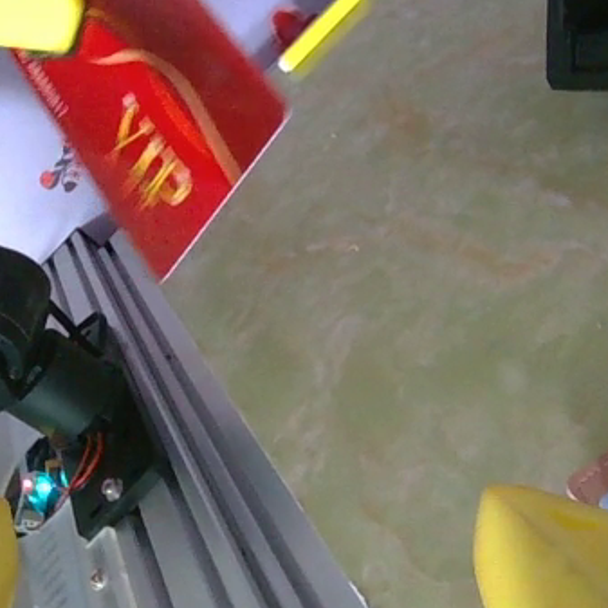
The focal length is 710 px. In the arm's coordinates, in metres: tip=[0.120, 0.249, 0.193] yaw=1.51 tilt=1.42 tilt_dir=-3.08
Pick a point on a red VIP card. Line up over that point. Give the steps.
Red VIP card: pixel (165, 125)
Going straight down, the gripper lands: below the image
Gap right in the image ≈ -0.002 m
Gap up in the image ≈ 0.087 m
Image right, in the arm's axes = (cos(yaw), sin(yaw)) = (cos(1.51), sin(1.51)) = (0.061, 0.998)
Image up, in the arm's axes = (-sin(yaw), cos(yaw)) = (-0.998, 0.061)
Move = gap right * image right + gap up * image up = -0.002 * (0.061, 0.998) + 0.087 * (-0.998, 0.061) = (-0.087, 0.003) m
Goal = tip + move = (0.120, 0.249) + (-0.087, 0.003) = (0.033, 0.252) m
Distance to move = sqrt((-0.087)^2 + 0.003^2) = 0.087 m
Lined up before the move (within 0.02 m)? 0.087 >= 0.02, so no
